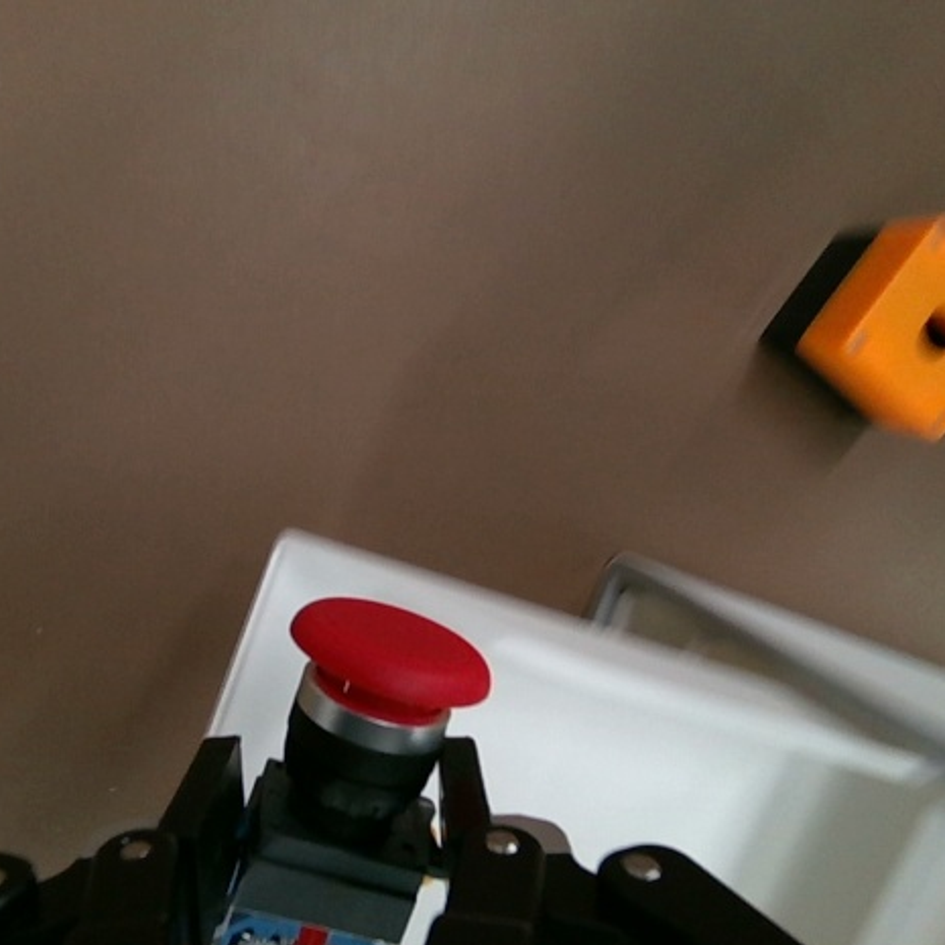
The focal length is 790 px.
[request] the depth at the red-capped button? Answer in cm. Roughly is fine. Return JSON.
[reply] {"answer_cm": 14}
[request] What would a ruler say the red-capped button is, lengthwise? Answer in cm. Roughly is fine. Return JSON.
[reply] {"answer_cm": 4}
